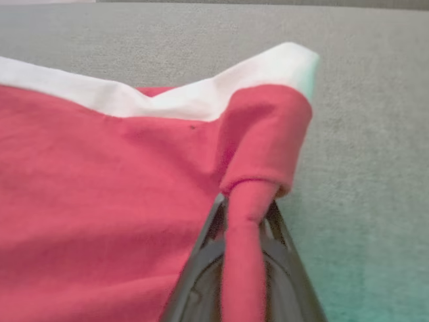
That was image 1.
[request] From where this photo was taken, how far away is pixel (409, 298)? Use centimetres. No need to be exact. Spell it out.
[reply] eleven centimetres
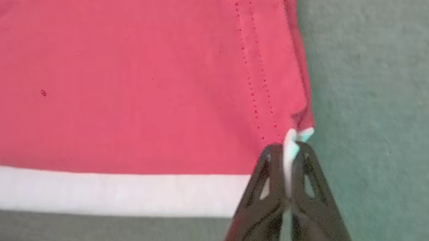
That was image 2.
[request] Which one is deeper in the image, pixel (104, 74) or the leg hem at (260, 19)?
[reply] pixel (104, 74)
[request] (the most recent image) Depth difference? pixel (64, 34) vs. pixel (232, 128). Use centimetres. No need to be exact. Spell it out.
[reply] three centimetres
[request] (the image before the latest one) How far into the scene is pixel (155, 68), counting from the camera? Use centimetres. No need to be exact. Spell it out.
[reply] twenty-two centimetres
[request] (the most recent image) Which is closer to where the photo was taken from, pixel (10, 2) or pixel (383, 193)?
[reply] pixel (383, 193)
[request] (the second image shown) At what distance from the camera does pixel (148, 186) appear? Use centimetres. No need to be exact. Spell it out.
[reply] sixteen centimetres
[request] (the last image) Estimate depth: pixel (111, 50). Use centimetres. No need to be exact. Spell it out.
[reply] seventeen centimetres
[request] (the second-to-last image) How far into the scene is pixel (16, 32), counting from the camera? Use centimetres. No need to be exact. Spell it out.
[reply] twenty-nine centimetres
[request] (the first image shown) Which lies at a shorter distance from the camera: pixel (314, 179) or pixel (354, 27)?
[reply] pixel (314, 179)
